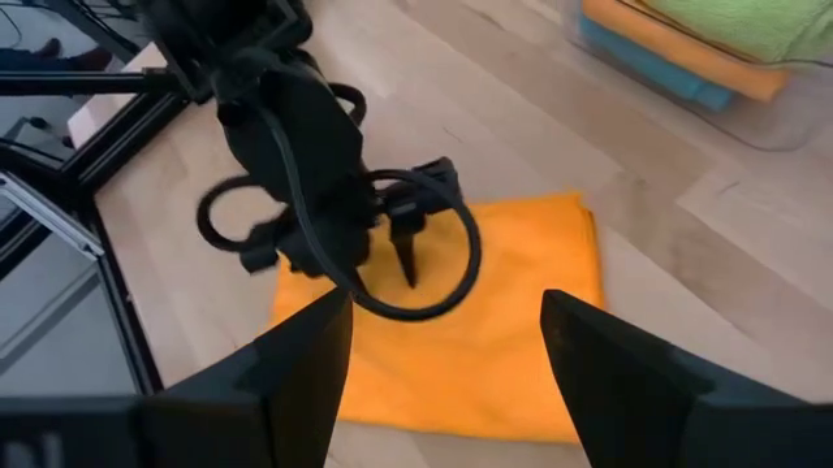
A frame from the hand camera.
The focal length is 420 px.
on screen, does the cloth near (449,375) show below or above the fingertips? The cloth near (449,375) appears below the fingertips in the picture.
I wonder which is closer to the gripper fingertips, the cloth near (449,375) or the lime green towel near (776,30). The cloth is nearest.
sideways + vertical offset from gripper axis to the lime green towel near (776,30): Go 21.8 cm to the right and 8.4 cm up.
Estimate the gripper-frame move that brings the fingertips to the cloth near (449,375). The TCP reaches the cloth near (449,375) after a tool-frame translation of 1.4 cm to the right, 16.5 cm down and 17.8 cm forward.
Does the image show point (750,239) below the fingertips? No.
